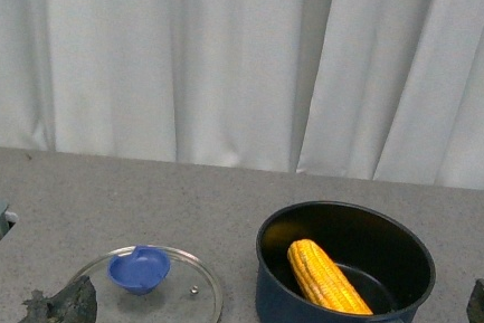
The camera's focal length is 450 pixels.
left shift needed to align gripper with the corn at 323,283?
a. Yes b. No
b. No
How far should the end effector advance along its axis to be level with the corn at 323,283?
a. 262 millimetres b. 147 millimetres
a. 262 millimetres
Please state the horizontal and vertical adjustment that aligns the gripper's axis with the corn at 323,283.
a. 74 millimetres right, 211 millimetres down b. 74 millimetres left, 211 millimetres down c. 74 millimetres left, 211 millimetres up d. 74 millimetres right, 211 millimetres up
a. 74 millimetres right, 211 millimetres down
